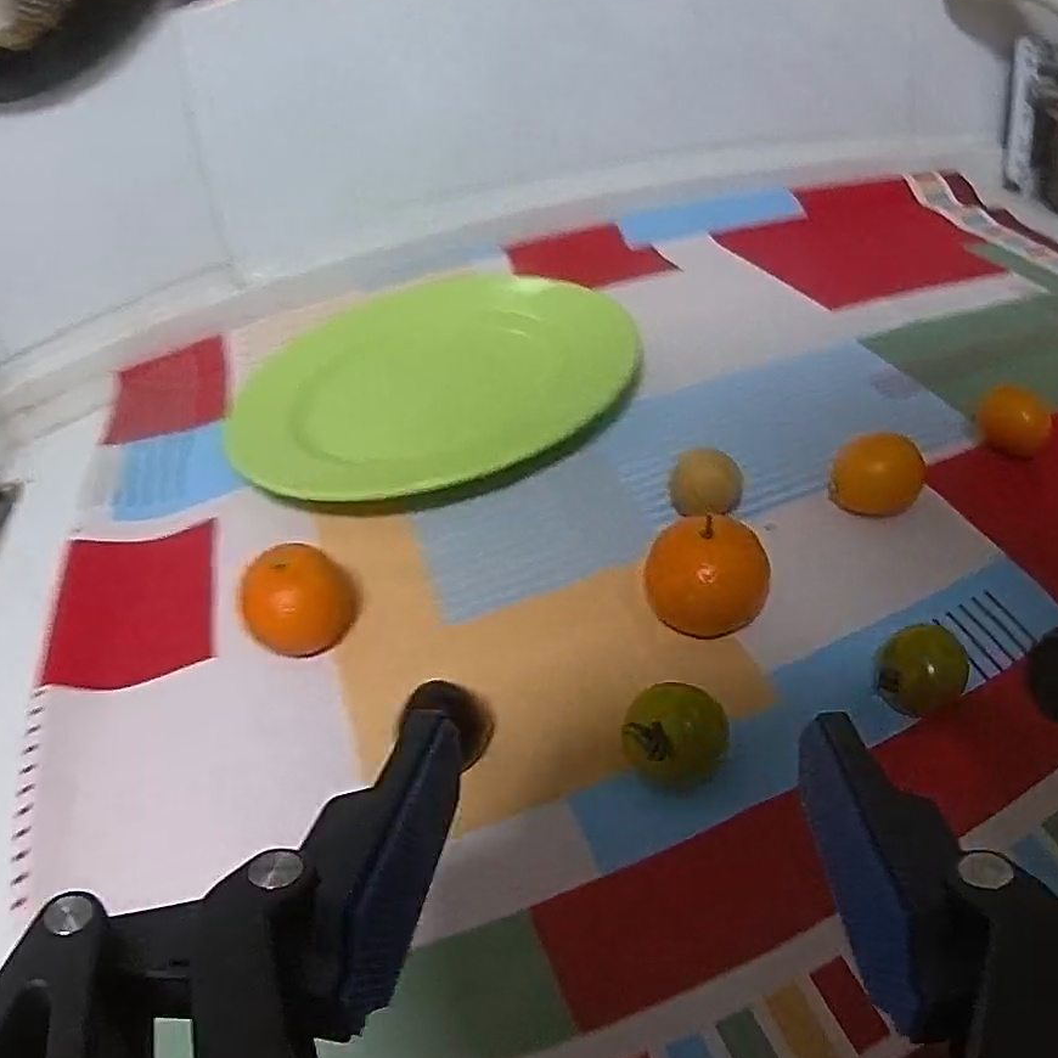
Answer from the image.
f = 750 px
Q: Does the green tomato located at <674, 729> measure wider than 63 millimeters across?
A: no
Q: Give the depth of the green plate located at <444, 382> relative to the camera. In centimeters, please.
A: 38 centimeters
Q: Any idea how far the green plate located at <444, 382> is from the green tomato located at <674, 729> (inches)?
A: 10 inches
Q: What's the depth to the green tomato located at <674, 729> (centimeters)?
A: 19 centimeters
